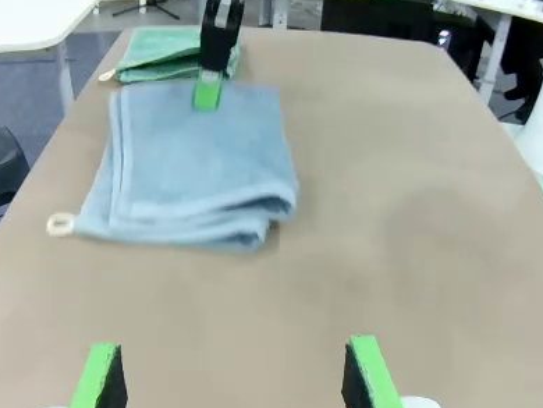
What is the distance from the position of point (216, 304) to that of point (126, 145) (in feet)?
0.648

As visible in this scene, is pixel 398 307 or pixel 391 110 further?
pixel 391 110

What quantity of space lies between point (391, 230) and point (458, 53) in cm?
234.6

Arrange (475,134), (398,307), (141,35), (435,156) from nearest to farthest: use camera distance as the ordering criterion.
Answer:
(398,307)
(435,156)
(475,134)
(141,35)

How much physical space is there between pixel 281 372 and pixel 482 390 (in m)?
0.154

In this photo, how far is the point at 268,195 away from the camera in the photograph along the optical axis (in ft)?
1.483

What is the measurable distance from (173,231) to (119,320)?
103 mm

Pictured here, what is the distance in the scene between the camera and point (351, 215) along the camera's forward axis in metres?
0.493

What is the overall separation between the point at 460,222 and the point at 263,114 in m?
0.231

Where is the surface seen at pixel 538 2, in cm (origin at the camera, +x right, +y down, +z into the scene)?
(114.1, -85.7, 182.5)

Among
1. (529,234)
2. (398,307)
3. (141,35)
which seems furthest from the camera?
(141,35)

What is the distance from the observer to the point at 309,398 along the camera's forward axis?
0.331 meters

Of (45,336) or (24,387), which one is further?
(45,336)

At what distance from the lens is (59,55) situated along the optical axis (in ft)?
3.655

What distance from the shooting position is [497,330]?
0.388 meters

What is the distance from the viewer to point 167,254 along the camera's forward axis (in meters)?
0.431

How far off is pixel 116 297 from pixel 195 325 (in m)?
0.070

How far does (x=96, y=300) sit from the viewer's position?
1.260 feet

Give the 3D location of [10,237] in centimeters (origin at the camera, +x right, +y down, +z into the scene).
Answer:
(-24.5, 3.0, 43.2)

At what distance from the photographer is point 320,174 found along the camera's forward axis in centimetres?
54.0

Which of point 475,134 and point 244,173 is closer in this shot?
point 244,173

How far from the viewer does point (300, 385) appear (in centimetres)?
34.0

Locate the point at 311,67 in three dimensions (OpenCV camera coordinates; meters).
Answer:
(0.063, -0.212, 0.767)
